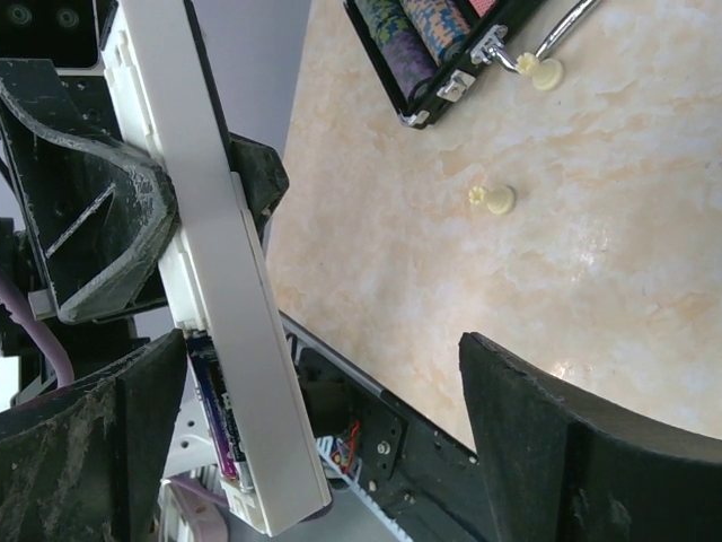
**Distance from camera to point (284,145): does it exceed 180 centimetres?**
No

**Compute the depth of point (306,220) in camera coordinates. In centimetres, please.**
I'd say 66.0 centimetres.

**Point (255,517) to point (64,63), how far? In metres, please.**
About 0.206 metres.

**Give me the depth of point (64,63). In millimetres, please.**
About 210 millimetres.

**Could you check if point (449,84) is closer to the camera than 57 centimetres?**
Yes

